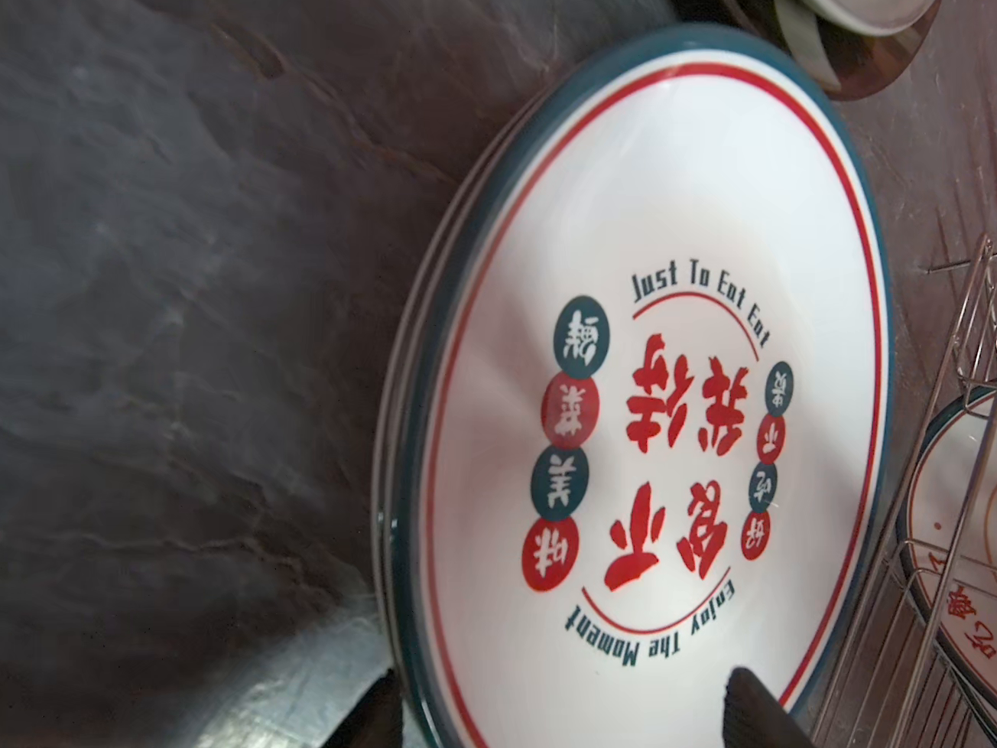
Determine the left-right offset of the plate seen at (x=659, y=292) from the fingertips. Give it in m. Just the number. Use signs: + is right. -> 0.027
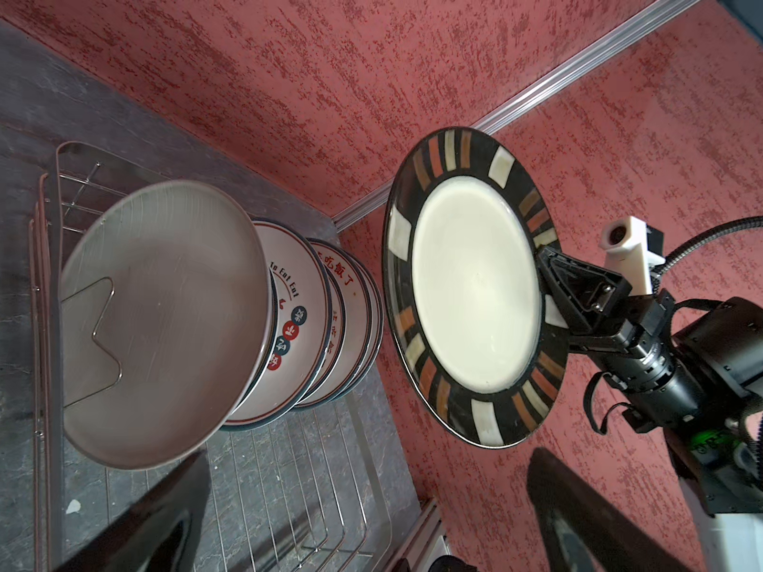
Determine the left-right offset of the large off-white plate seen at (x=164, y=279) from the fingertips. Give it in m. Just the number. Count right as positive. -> -0.164
